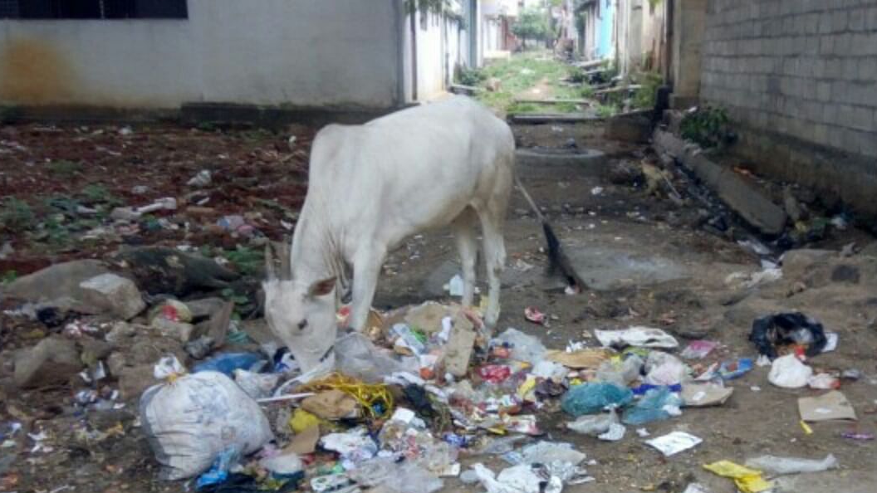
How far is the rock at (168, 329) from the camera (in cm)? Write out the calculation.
Endpoints: (150, 323), (191, 335)
Actual size: about 24.8 cm
Apparent size = sqrt((191 - 150)^2 + (335 - 323)^2) = 43 px
Focal length: about 990 px
Distance = focal length * actual size / apparent size = 990 * 24.8 / 43 = 571.0 cm
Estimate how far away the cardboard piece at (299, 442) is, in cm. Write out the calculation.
Endpoints: (283, 451), (320, 431)
Actual size: about 19.2 cm
Apparent size = sqrt((320 - 283)^2 + (451 - 431)^2) = 42 px
Distance = focal length * actual size / apparent size = 990 * 19.2 / 42 = 452.6 cm
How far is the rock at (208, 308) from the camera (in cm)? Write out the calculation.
Endpoints: (189, 309), (228, 303)
Actual size: about 24.3 cm
Apparent size = sqrt((228 - 189)^2 + (309 - 303)^2) = 39 px
Distance = focal length * actual size / apparent size = 990 * 24.3 / 39 = 616.8 cm
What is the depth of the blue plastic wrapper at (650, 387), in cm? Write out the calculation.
Endpoints: (632, 389), (681, 388)
Actual size: about 26.1 cm
Apparent size = sqrt((681 - 632)^2 + (389 - 388)^2) = 49 px
Distance = focal length * actual size / apparent size = 990 * 26.1 / 49 = 527.3 cm
